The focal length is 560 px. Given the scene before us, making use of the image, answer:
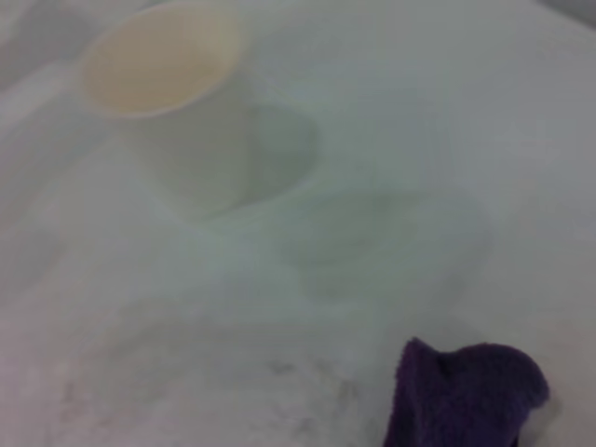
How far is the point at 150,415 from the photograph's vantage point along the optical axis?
0.794 feet

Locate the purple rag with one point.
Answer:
(466, 394)

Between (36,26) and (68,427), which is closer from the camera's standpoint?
(68,427)

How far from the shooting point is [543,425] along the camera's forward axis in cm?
21.9

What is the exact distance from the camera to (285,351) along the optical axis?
0.821 ft

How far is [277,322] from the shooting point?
259 mm

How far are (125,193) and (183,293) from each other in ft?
0.260

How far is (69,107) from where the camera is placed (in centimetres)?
36.8

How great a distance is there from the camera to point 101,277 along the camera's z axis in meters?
0.287

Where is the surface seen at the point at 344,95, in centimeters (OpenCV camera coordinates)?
(2.4, -7.8, 34.1)

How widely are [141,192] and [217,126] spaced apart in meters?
0.084

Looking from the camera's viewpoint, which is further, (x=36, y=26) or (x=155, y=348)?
(x=36, y=26)

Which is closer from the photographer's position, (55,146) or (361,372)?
(361,372)

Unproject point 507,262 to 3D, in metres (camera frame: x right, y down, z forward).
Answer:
(0.094, 0.017, 0.261)

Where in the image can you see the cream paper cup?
(172,98)

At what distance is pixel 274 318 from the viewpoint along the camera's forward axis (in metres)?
0.261

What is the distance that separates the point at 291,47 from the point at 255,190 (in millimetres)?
121

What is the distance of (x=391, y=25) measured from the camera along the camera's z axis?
37.4cm

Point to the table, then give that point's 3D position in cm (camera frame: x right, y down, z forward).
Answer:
(466, 130), at (8.9, -5.2, 31.2)

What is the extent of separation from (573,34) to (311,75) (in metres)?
0.161
